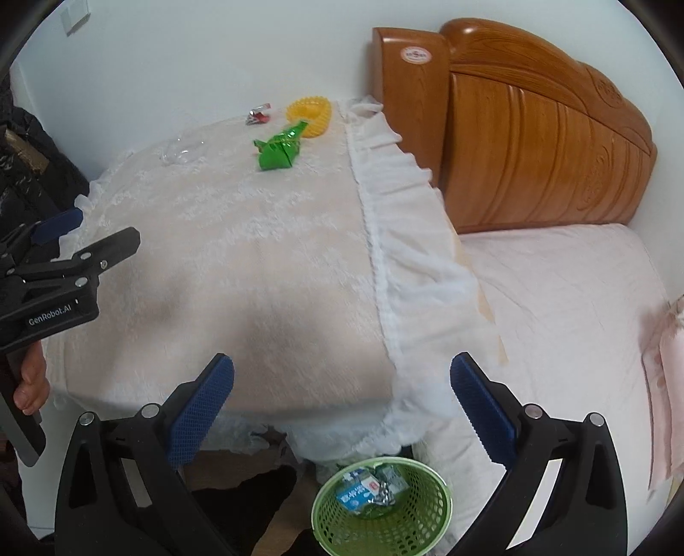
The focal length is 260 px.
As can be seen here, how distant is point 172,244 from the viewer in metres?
0.294

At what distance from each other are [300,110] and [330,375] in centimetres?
41.2

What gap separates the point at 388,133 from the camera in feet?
1.282

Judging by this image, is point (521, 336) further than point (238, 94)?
Yes

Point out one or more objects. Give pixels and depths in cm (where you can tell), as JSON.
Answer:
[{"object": "wooden headboard", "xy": [535, 128], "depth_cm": 41.4}, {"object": "crumpled green wrapper", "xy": [280, 148], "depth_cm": 34.0}, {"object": "green mesh basket", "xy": [381, 505]}, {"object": "white frill", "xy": [398, 240], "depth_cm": 26.7}, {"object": "pink-covered bed", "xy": [556, 321], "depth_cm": 52.6}]

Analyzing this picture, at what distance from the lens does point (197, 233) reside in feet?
0.987

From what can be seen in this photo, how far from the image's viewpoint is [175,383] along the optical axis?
202 mm

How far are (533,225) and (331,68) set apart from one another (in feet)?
2.404

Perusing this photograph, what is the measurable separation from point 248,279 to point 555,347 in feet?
2.299

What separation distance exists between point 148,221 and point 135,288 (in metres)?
0.128

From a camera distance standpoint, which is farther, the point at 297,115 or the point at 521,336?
the point at 521,336

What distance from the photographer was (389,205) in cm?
29.8

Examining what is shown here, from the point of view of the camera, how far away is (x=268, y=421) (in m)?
0.202

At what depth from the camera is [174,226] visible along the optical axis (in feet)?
1.026

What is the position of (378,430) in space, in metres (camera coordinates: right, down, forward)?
(0.034, 0.136, 0.213)

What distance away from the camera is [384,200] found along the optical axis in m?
0.303

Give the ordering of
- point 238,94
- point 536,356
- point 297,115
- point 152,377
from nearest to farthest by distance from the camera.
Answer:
point 152,377
point 297,115
point 238,94
point 536,356

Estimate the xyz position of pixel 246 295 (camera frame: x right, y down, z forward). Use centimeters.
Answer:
(-9.3, 1.3, 24.9)
